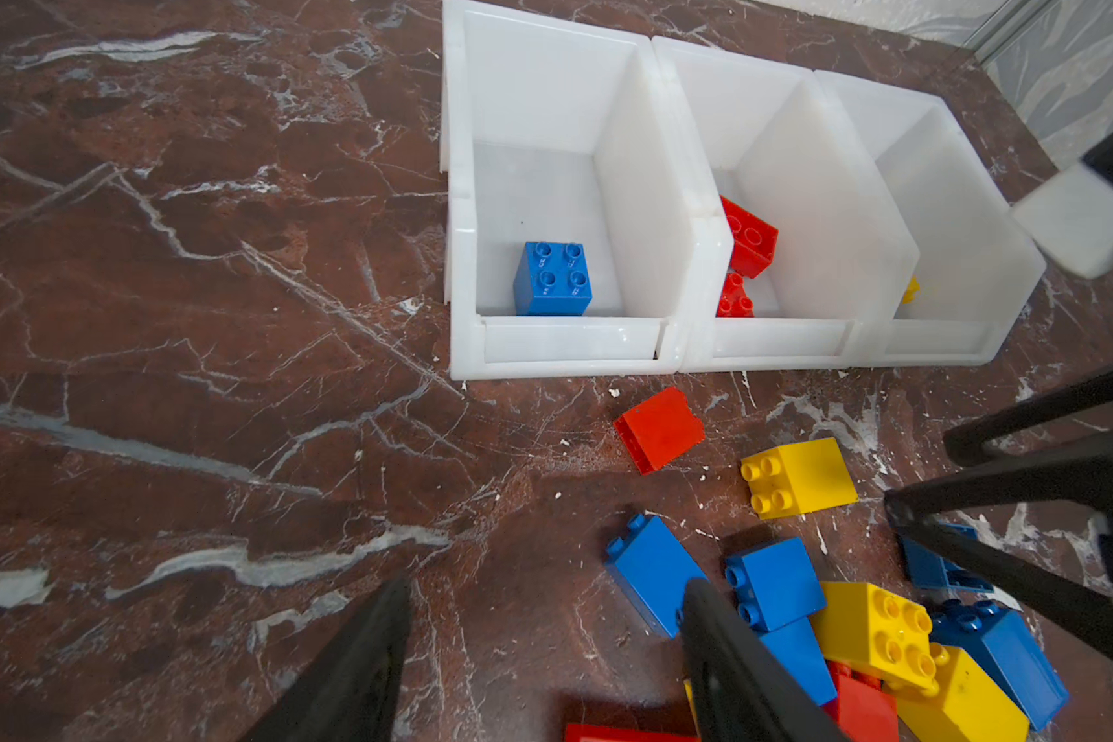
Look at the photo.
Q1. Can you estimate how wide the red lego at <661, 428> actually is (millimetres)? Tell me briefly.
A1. Edge to edge, the red lego at <661, 428> spans 41 millimetres.

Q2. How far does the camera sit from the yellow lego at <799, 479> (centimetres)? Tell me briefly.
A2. From where the picture was taken, the yellow lego at <799, 479> is about 22.4 centimetres away.

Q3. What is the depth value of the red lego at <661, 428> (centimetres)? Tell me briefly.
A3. Measured from the camera, the red lego at <661, 428> is 23.4 centimetres away.

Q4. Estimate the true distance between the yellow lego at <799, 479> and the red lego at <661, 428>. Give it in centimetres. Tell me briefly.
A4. From the yellow lego at <799, 479> to the red lego at <661, 428> it is 7.3 centimetres.

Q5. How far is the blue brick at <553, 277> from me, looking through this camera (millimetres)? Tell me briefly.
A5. From where the picture was taken, the blue brick at <553, 277> is about 219 millimetres away.

